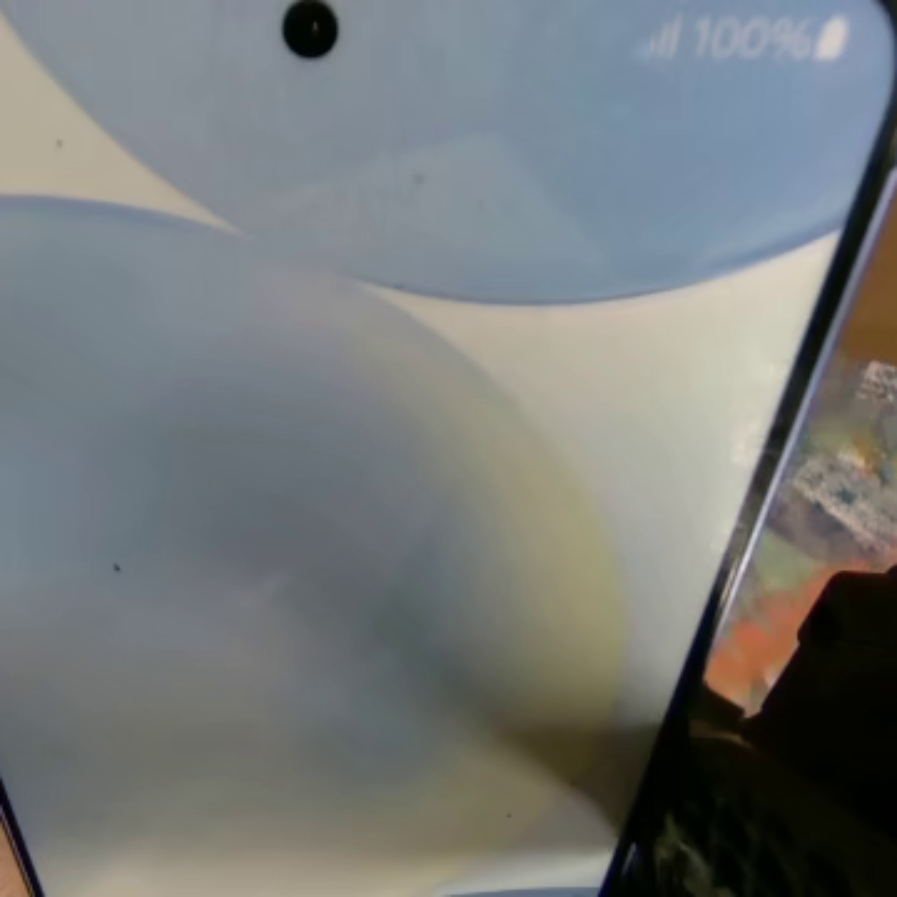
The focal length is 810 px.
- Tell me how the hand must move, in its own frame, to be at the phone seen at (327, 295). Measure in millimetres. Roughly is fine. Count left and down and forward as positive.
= (-1, -56, -11)
